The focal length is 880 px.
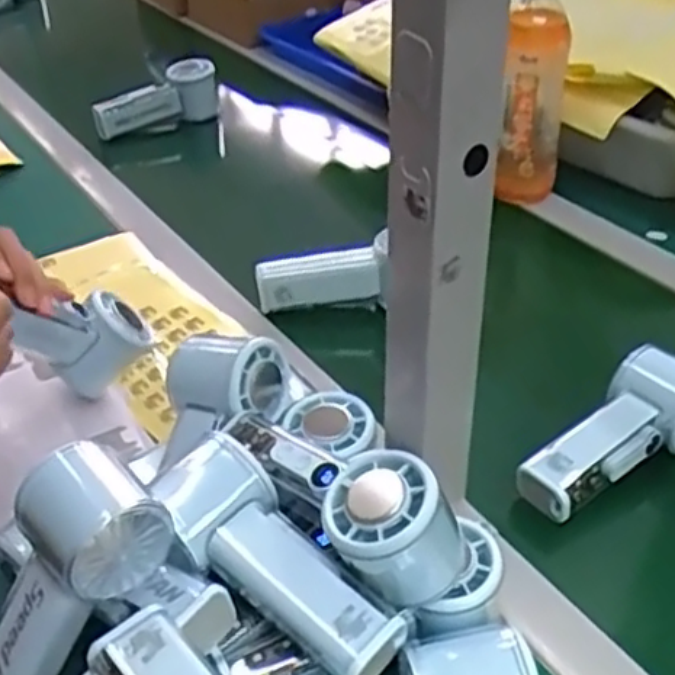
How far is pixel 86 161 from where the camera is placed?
1023 millimetres

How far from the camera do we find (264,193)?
123.4 centimetres

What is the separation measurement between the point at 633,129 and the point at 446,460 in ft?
1.58

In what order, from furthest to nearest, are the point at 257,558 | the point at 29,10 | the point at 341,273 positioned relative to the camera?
the point at 29,10 → the point at 341,273 → the point at 257,558

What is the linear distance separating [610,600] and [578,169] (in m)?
0.45

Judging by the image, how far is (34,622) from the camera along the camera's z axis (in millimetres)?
421

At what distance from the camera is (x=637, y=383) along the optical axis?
60.4 centimetres

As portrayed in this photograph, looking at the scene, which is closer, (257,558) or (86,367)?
(257,558)

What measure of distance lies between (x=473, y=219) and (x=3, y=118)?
883mm

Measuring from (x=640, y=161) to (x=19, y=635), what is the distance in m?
0.72

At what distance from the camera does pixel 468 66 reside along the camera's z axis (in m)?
0.38

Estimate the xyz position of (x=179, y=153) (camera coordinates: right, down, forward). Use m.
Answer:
(-0.203, -0.237, 1.127)

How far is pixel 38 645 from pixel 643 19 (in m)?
0.94

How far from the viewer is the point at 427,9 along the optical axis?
14.75 inches

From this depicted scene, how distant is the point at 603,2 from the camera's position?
1.10 meters

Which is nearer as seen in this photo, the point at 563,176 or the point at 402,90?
the point at 402,90

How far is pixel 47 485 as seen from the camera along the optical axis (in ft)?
1.38

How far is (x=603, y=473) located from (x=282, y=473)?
0.715 ft

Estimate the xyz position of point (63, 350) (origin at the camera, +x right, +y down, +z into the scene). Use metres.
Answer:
(-0.188, 0.009, 0.601)

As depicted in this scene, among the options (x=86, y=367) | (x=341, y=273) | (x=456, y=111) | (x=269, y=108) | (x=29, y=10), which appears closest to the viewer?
(x=456, y=111)

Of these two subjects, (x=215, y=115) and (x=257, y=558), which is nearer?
(x=257, y=558)

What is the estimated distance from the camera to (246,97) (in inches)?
51.78

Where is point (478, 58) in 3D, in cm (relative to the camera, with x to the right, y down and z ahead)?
(6.1, -12.1, 38.1)
